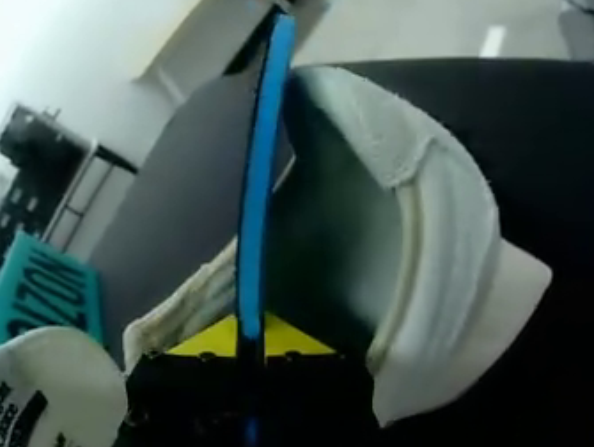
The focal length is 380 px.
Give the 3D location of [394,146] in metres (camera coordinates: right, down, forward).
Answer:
(0.027, -0.020, 0.099)

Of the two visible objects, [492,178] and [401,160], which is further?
[492,178]

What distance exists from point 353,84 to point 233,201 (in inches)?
10.41

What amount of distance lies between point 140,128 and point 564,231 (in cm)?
288.3

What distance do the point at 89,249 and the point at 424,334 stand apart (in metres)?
3.099

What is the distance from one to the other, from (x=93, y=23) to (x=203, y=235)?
8.867 ft

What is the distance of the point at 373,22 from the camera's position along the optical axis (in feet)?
6.166

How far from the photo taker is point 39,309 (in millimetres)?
373

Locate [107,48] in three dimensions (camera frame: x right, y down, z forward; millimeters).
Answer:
(-1389, -1269, 2287)

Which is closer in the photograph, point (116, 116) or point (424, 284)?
point (424, 284)

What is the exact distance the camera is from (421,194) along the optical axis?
96 millimetres

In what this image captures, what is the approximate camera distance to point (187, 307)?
0.135 m

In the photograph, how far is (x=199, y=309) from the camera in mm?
135

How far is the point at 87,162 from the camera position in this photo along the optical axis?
212.1cm

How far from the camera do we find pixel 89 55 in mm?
2237

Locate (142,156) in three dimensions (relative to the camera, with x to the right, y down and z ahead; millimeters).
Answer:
(-1184, -497, 2679)

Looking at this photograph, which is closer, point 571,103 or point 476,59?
point 571,103

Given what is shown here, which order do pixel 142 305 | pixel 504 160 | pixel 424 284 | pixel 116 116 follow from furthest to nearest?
pixel 116 116, pixel 142 305, pixel 504 160, pixel 424 284

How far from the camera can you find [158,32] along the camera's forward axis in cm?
242.8

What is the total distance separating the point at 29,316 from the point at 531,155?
0.486 m

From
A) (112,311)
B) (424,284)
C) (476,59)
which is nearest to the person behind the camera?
(424,284)

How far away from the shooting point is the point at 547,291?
128 millimetres

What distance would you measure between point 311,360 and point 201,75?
3.065 metres
